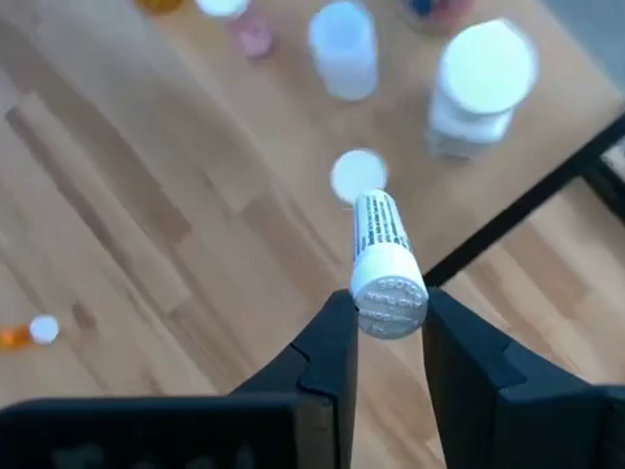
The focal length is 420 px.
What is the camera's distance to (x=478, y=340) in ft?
0.240

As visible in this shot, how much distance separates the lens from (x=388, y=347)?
1.318 ft

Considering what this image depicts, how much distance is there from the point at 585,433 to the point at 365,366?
382 millimetres

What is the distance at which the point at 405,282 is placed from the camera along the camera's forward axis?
9.6cm

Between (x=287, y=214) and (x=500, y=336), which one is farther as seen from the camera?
(x=287, y=214)

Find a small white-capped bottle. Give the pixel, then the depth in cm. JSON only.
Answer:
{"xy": [358, 172], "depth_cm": 20.2}

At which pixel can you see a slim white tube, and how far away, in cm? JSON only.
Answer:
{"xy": [382, 266], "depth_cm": 10.1}

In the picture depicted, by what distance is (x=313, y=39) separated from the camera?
0.695ft

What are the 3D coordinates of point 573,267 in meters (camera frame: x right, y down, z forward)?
(0.245, 0.031, 0.374)

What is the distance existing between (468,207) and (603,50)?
4.209 feet

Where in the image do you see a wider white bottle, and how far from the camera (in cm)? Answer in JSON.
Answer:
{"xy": [482, 81], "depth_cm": 17.2}

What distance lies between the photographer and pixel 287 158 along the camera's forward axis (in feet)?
0.892

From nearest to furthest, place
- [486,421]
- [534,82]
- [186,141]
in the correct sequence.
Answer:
[486,421], [534,82], [186,141]

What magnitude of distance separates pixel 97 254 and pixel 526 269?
429 millimetres

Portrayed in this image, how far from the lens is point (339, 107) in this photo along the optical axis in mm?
265

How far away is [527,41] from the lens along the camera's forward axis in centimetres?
24.5

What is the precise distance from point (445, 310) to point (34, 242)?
494mm

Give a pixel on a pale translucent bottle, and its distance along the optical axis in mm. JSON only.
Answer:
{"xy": [343, 51], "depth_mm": 209}

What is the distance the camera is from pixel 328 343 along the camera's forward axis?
0.075 meters

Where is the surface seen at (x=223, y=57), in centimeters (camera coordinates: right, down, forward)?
(-5.7, -11.5, 28.0)

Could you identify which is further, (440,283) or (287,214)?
(287,214)
